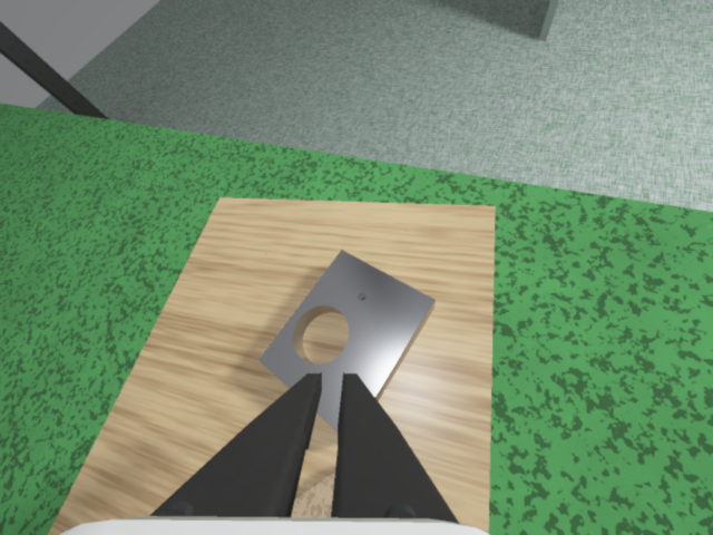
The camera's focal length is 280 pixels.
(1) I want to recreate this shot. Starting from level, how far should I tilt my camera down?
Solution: 61°
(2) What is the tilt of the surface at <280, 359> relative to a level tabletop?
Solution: 0°
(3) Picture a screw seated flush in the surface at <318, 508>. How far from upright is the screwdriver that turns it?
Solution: 0°
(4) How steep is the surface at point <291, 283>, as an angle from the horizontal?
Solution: 0°
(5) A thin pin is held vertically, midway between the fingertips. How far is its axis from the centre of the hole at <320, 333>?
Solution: 4 centimeters
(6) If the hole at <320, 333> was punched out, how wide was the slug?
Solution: 4 centimeters
